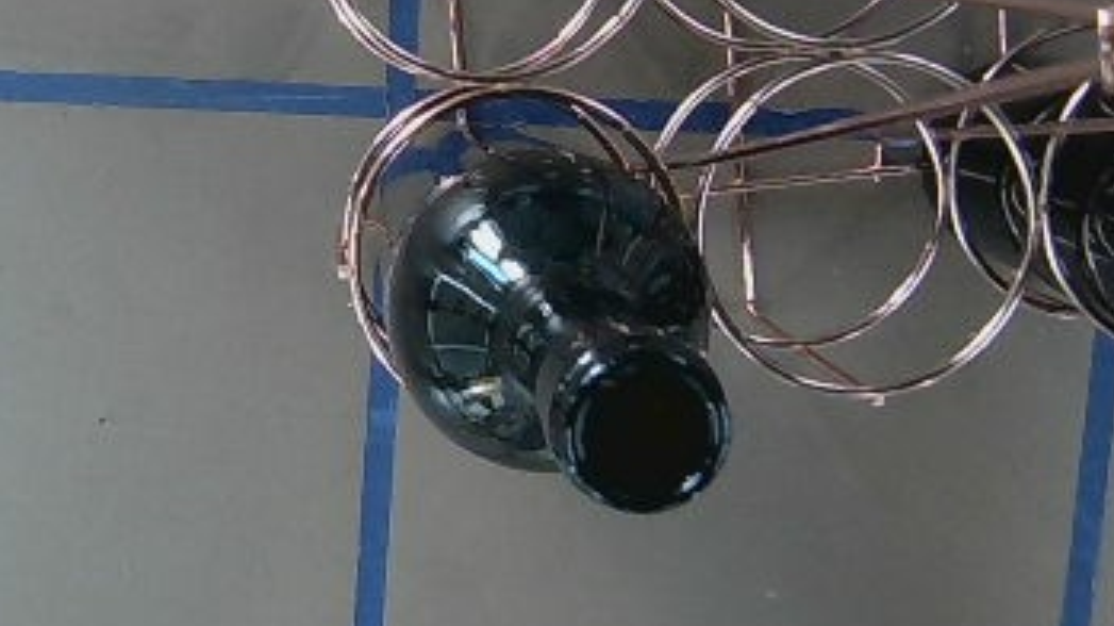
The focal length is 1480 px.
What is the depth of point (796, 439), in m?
0.491
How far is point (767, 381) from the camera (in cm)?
48.9
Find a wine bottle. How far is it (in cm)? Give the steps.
Position in the image: (547, 285)
Edge pixels: (516, 465), (629, 177)
Size in the image = sqrt((629 - 516)**2 + (465 - 177)**2) = 309 px
Physical size ~ 6.9 cm
Depth = focal length * physical size / size in the image = 1480 * 6.9 / 309 = 33.0 cm
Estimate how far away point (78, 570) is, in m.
0.496
